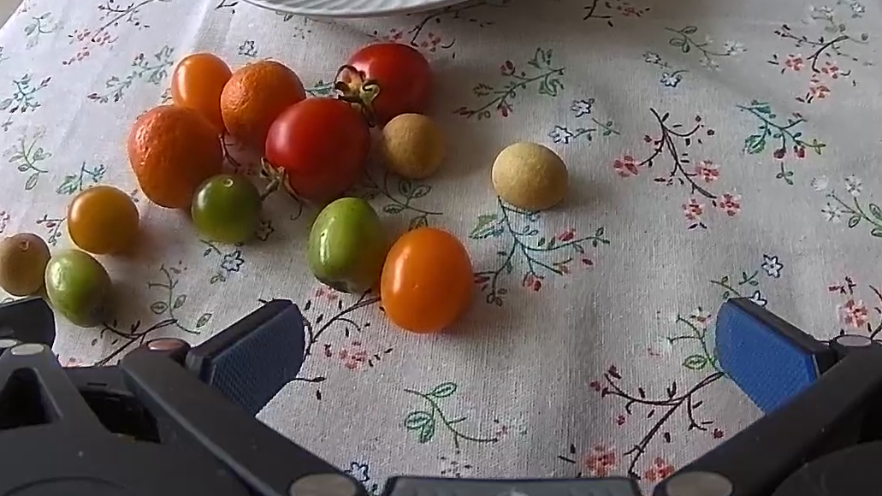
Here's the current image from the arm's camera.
Can you estimate how wide the green fruit at pixel column 351, row 245 actually is in millimeters?
=> 27 mm
Does a 58 mm opening suffice to grasp the orange tomato at pixel column 427, row 271 across its width? Yes or no?
=> yes
What's the distance to the cloth at pixel column 831, row 109 from the camera position in millimeters?
=> 273 mm
